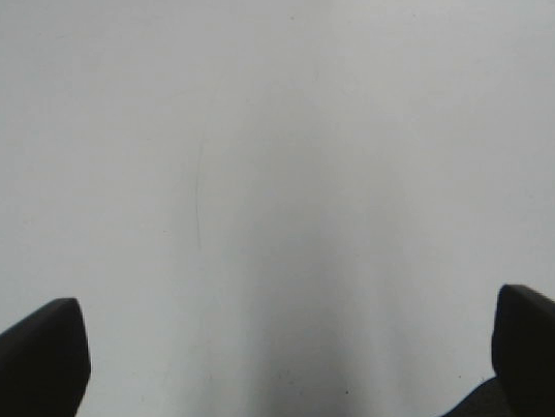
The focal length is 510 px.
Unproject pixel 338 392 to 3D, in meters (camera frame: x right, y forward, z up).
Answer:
(0.037, 0.318, -0.113)

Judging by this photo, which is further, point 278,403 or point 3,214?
point 3,214

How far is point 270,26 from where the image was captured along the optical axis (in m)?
0.415

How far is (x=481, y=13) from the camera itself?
0.427 m

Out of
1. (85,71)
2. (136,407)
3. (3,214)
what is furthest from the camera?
(85,71)

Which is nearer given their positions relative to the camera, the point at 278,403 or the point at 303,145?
the point at 278,403

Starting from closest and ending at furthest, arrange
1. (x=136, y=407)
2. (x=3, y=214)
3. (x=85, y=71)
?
(x=136, y=407) < (x=3, y=214) < (x=85, y=71)

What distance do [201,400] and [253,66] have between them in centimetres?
24.5

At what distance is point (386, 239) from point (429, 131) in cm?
9.5

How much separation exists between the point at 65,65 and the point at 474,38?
0.328 metres

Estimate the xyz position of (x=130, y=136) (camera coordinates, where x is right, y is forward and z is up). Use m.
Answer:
(-0.108, 0.375, 0.053)

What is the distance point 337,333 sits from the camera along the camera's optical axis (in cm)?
33.0

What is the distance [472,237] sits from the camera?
14.09 inches

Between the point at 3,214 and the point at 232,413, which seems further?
the point at 3,214

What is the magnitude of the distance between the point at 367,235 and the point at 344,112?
0.327 ft

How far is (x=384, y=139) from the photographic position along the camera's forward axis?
1.256ft

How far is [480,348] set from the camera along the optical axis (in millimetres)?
331

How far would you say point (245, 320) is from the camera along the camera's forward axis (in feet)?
1.086

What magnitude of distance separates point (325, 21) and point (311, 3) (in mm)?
21

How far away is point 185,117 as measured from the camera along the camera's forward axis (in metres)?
0.382

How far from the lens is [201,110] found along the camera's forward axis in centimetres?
38.5

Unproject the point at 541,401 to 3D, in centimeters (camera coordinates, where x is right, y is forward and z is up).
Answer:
(5.2, 10.3, -3.8)

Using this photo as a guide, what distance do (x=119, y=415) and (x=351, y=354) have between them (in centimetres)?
14.4
